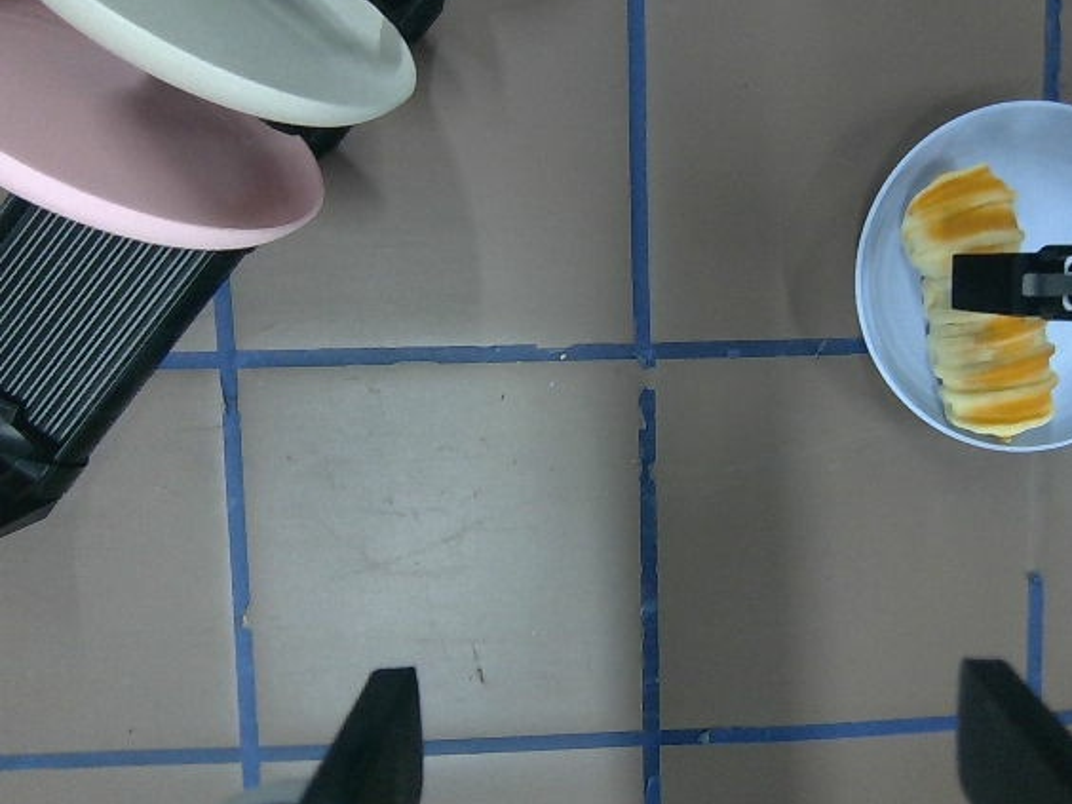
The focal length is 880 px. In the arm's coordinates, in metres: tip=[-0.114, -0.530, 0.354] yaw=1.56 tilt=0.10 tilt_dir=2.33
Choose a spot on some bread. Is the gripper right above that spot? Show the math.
Bread: pixel (991, 360)
Where the gripper would land: (597, 438)
Gap right in the image ~ 0.216 m
Gap up in the image ~ 0.043 m
Image right, in the arm's axes = (cos(yaw), sin(yaw)) = (cos(1.56), sin(1.56)) = (0.011, 1.000)
Image up, in the arm's axes = (-sin(yaw), cos(yaw)) = (-1.000, 0.011)
Move = gap right * image right + gap up * image up = 0.216 * (0.011, 1.000) + 0.043 * (-1.000, 0.011) = (-0.041, 0.216) m
Target = tip + move = (-0.114, -0.530) + (-0.041, 0.216) = (-0.155, -0.314) m
Distance to move = sqrt((-0.041)**2 + 0.216**2) = 0.220 m
Lined up (within 0.02 m)? 0.220 >= 0.02, so no
